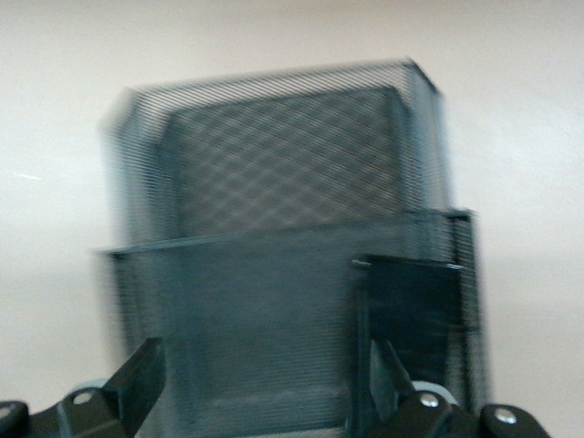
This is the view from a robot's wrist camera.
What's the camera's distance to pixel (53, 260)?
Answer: 38.5 centimetres
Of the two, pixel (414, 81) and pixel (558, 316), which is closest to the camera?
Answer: pixel (414, 81)
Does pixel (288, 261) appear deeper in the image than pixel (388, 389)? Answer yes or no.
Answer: yes
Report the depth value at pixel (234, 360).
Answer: 38.1 centimetres
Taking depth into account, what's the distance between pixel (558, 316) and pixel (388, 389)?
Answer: 36.9 centimetres
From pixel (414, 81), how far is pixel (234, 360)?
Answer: 32.7 centimetres
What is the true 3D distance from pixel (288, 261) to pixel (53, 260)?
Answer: 25.9 centimetres
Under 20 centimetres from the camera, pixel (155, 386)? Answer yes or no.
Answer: yes
